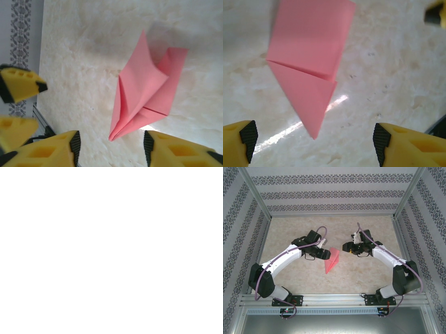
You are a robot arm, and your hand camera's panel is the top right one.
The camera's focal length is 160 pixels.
How do I get my jaws over to the paper located at x=309, y=50? Need all three directions. [m]
Answer:
Left 0.009 m, then up 0.006 m, then forward 0.130 m
